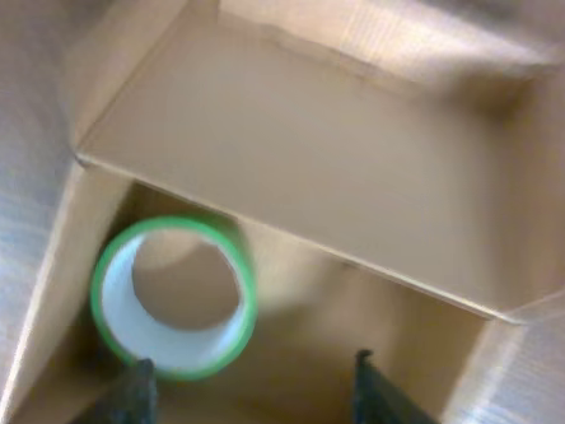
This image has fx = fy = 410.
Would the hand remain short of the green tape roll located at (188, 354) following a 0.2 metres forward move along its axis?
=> No
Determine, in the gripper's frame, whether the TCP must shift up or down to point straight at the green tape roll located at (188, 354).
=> Down
